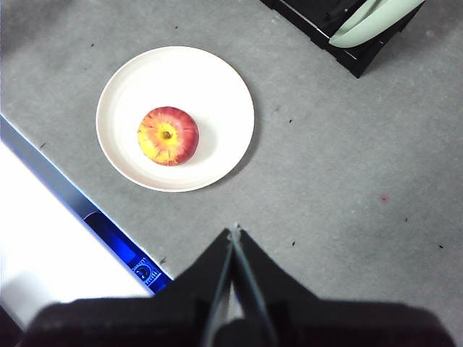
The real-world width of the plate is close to 201 mm.
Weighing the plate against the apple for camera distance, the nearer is the apple.
